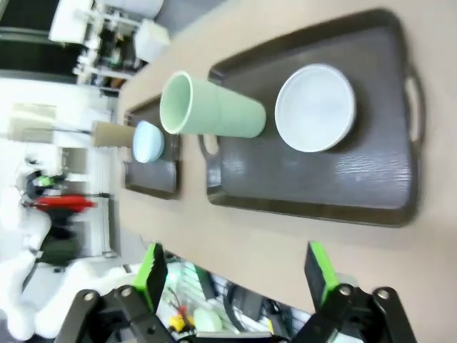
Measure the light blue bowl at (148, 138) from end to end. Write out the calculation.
Physical size ≈ 10.6 cm
Endpoints: (148, 123), (148, 162)
Apparent size = 162 − 123 = 39 px
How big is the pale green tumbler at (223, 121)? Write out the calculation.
Physical size ≈ 17.2 cm
Endpoints: (161, 96), (257, 135)
Apparent size = √((257 − 161)² + (135 − 96)²) = 104 px
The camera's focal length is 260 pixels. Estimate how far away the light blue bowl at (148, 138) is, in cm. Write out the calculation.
Distance = focal length × physical size ÷ apparent size = 260 × 10.6 ÷ 39 = 70.7 cm
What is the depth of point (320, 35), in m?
0.341
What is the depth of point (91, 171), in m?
3.716
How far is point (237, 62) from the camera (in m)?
0.468
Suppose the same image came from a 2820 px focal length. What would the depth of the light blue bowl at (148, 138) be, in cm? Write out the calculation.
Distance = focal length × physical size ÷ apparent size = 2820 × 10.6 ÷ 39 = 766.5 cm
